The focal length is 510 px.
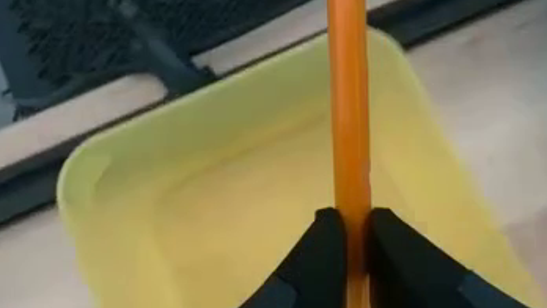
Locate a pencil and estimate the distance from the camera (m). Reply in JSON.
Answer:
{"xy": [345, 93], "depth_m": 0.097}

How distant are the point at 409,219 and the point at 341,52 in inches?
5.58

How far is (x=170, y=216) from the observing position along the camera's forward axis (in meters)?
0.228

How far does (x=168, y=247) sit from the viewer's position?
0.738 ft

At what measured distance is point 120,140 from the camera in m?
0.176

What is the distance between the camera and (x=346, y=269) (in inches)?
3.36

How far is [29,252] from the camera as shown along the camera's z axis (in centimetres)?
23.0

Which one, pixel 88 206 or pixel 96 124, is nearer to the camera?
pixel 88 206

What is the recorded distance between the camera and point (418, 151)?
0.636ft

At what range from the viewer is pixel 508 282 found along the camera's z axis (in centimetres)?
16.3

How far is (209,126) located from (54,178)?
80mm

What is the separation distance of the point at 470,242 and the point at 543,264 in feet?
0.186

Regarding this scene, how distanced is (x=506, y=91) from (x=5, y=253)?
0.239 metres

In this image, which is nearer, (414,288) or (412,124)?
(414,288)

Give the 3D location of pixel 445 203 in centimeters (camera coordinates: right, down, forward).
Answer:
(6.6, 1.9, 19.1)

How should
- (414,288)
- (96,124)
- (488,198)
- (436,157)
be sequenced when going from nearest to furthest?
(414,288)
(436,157)
(488,198)
(96,124)

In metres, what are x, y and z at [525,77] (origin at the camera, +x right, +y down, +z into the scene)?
(0.120, -0.036, 0.234)

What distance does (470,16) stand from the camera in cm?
24.0
